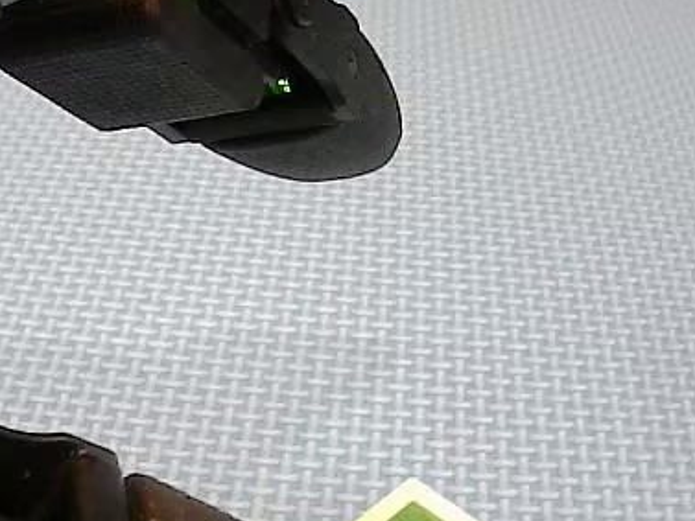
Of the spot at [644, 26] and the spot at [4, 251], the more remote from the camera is the spot at [644, 26].
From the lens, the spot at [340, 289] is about 27.4 cm away.
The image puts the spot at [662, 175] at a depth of 32.4 cm.
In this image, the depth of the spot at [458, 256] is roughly 28.7 cm.
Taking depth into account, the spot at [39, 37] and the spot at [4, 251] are 17.0 cm apart.
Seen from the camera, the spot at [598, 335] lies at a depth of 26.4 cm.
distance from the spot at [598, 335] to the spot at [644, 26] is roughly 18.3 cm
